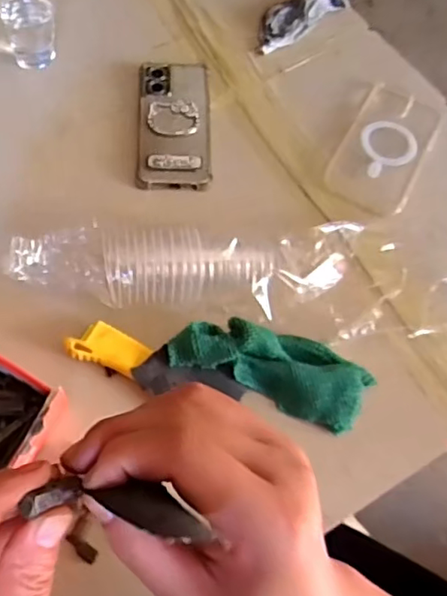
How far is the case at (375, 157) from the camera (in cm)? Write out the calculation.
Opposite edges: (411, 95), (356, 206)
True size parallel to the image plane ≈ 12.9 cm
Apparent size = sqrt((411 - 356)^2 + (206 - 95)^2) = 124 px
Focal length ≈ 600 px
Distance from the camera = focal length * true size / apparent size = 600 * 12.9 / 124 = 62.4 cm
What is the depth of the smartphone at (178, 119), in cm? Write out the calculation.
Opposite edges: (175, 63), (173, 189)
True size parallel to the image plane ≈ 13.1 cm
Apparent size = sqrt((175 - 173)^2 + (189 - 63)^2) = 126 px
Distance from the camera = focal length * true size / apparent size = 600 * 13.1 / 126 = 62.4 cm
